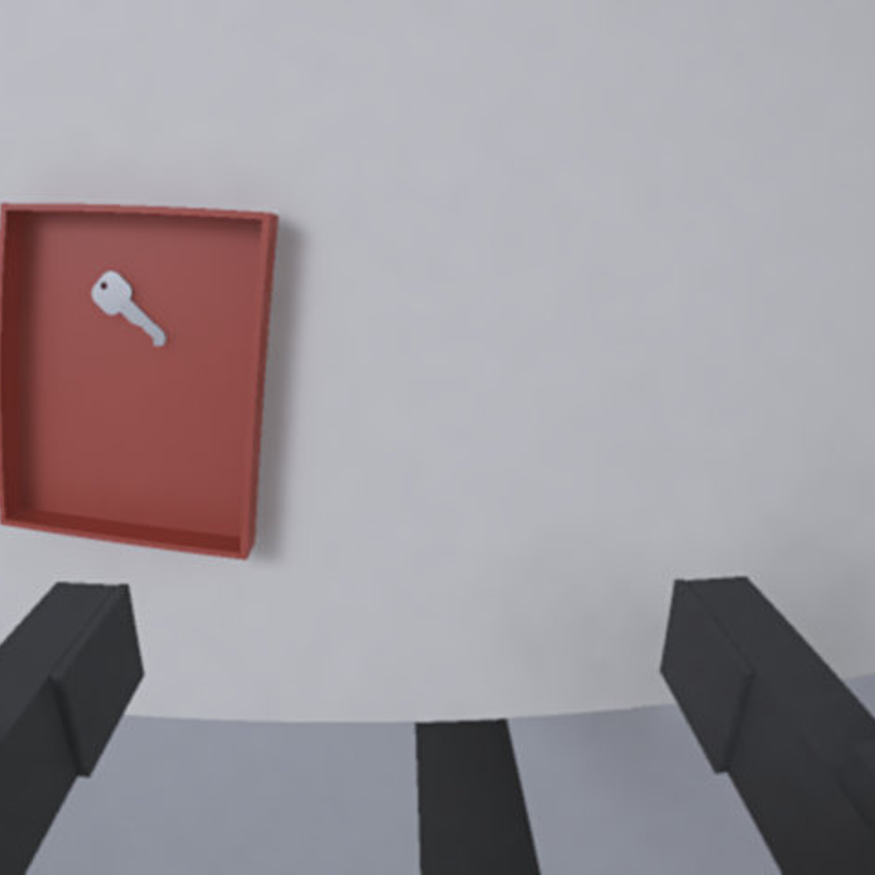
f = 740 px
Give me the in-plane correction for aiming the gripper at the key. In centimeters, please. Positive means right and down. [-13, -4]
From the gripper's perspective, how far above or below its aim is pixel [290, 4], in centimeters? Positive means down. -19
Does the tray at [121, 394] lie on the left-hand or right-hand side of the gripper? left
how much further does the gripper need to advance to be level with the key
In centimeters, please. 22
